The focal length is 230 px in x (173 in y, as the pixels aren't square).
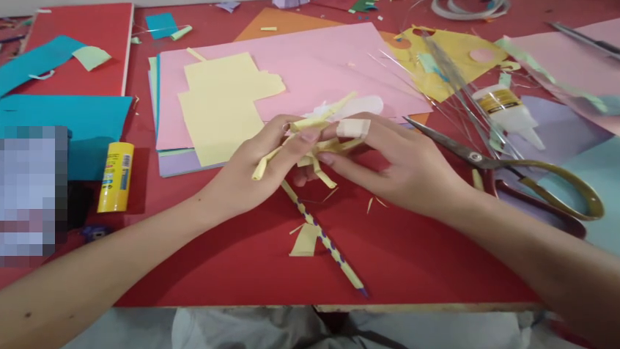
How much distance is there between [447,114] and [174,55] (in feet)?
1.226

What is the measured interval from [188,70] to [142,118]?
0.106 metres

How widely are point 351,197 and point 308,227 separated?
0.061 meters

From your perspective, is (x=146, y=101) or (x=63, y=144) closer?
(x=63, y=144)

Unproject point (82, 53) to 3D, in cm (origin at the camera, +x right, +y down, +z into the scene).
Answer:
(-31.9, -22.7, 23.9)

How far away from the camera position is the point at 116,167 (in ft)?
0.679

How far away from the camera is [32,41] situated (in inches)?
8.91

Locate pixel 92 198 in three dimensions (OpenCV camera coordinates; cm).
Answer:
(-23.3, 3.8, 21.4)

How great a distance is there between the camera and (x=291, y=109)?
27.3 cm

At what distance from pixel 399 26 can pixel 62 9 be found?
53.1 cm

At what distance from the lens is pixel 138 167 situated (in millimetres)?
232

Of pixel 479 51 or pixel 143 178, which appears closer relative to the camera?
pixel 143 178

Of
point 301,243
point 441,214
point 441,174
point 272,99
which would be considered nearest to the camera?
point 441,174

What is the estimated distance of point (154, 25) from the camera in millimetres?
282

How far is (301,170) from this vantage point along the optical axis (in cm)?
21.8

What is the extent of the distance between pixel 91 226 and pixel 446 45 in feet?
1.733

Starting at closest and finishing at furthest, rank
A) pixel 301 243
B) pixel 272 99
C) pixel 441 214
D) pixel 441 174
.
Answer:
1. pixel 441 174
2. pixel 441 214
3. pixel 301 243
4. pixel 272 99

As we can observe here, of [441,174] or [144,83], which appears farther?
[144,83]

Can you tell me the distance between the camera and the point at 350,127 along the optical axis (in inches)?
6.86

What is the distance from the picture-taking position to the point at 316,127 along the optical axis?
0.188 metres

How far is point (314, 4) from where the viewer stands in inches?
13.22

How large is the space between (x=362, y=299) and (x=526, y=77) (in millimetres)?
397

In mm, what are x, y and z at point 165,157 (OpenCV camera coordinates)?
(-165, -24, 236)
